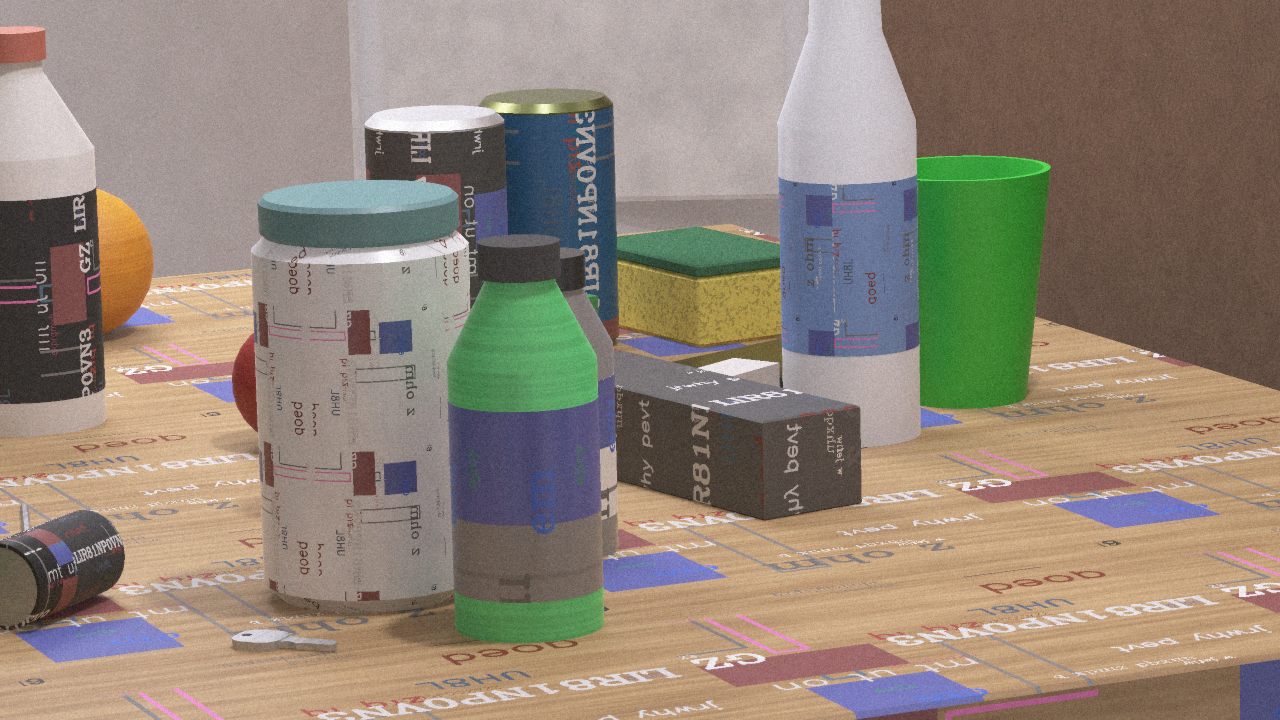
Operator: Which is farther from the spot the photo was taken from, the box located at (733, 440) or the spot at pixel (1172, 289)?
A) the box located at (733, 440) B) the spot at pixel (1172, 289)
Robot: B
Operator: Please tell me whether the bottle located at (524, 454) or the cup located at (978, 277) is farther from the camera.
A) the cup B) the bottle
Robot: A
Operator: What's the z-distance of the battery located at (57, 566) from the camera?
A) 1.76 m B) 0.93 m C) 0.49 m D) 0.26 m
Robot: A
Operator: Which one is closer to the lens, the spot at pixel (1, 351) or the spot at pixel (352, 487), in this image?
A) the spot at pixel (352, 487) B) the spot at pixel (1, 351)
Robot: A
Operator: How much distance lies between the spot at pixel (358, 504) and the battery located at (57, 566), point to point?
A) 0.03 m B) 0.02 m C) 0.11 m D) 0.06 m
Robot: C
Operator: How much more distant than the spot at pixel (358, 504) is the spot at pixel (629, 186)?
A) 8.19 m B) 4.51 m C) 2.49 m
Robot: C
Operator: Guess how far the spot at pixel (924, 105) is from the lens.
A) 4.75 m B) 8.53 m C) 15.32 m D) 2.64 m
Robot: D
